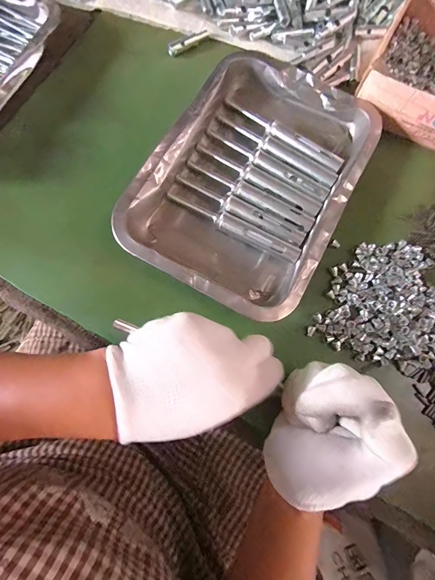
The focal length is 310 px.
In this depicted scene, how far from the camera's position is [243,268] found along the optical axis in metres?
0.302

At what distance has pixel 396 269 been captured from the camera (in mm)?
297

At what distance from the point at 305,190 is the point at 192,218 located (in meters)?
0.118

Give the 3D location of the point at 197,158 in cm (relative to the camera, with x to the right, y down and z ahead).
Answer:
(-2.1, -14.2, 33.0)

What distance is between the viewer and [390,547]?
0.419m

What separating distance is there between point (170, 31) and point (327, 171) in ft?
0.863

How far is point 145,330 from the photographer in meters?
0.213

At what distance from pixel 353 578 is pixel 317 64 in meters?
0.628

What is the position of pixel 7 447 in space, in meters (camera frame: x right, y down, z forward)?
(-0.229, 0.172, 0.334)

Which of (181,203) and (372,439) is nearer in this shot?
(372,439)

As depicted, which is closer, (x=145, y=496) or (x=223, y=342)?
(x=223, y=342)

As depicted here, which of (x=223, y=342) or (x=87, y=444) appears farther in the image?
(x=87, y=444)

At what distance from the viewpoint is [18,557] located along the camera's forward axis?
168 mm

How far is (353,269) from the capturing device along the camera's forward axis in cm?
30.0

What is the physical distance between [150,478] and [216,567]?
10.7cm

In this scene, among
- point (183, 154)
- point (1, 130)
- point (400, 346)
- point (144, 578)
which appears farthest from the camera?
point (1, 130)

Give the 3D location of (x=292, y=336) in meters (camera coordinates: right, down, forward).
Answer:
(0.071, 0.044, 0.289)

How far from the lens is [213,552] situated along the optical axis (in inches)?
12.64

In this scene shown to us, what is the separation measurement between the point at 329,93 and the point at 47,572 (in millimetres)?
448

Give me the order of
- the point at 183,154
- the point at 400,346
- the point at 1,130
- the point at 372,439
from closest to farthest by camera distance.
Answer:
1. the point at 372,439
2. the point at 400,346
3. the point at 183,154
4. the point at 1,130

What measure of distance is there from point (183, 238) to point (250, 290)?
85mm

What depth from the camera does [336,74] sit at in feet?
1.146

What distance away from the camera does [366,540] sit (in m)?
0.423
